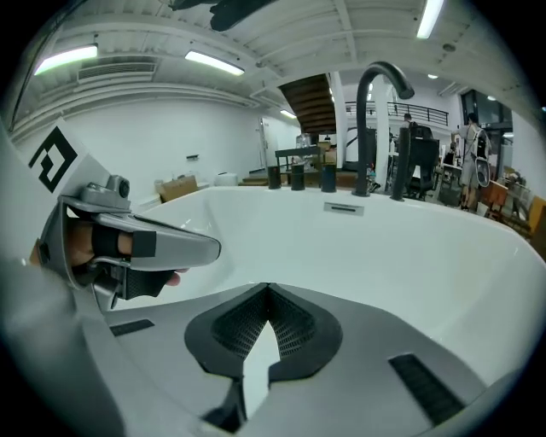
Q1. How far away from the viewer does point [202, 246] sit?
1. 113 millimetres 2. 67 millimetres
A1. 1

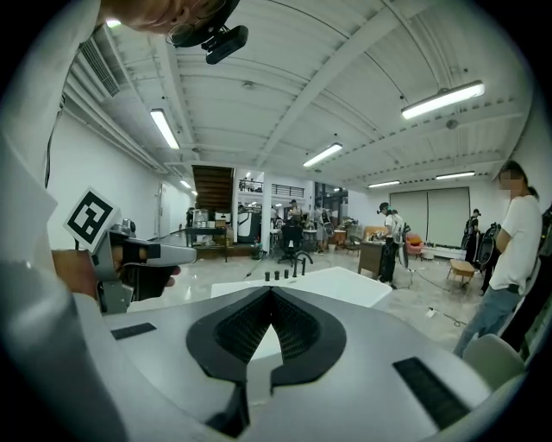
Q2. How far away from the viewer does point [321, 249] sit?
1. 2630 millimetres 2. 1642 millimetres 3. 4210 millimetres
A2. 3

